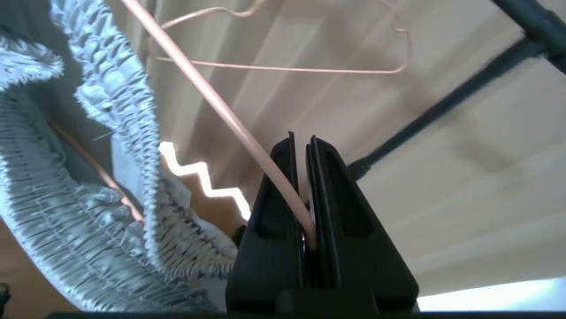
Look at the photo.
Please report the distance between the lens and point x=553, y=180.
0.622 m
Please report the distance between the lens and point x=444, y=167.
0.725 m
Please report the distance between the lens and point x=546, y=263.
0.757 m
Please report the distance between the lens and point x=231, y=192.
1.094 m
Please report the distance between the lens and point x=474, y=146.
0.657 m
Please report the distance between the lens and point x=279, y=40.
0.606 m
